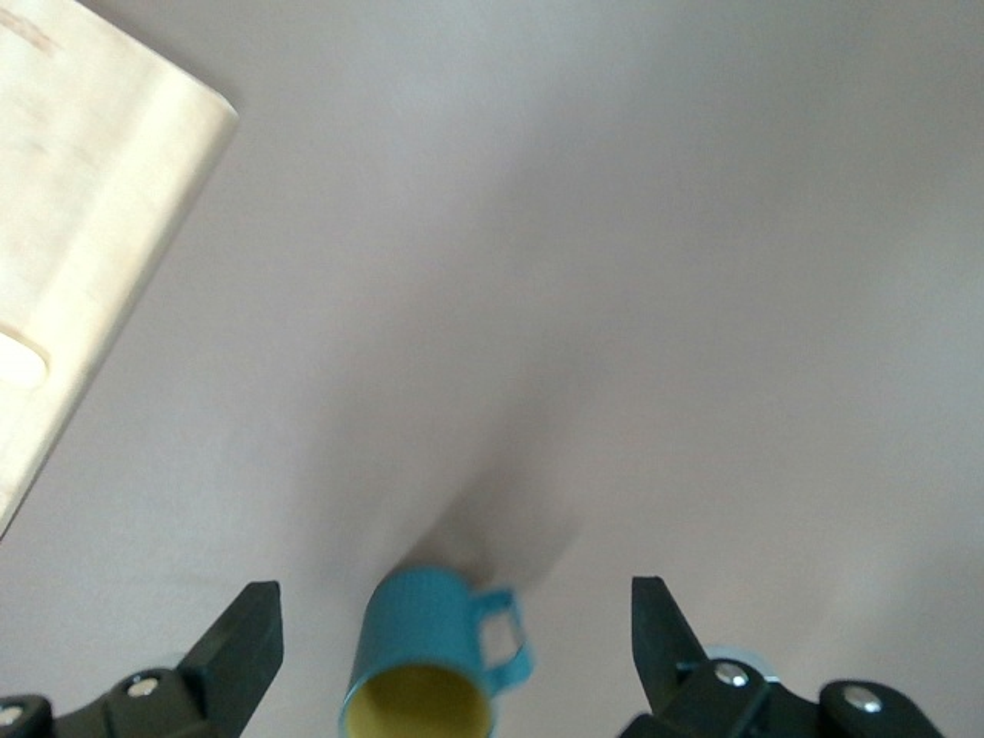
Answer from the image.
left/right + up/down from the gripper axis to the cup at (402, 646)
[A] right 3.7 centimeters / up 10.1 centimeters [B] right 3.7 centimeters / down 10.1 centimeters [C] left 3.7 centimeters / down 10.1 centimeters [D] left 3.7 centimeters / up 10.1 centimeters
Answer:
C
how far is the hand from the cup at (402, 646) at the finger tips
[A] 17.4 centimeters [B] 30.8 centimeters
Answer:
A
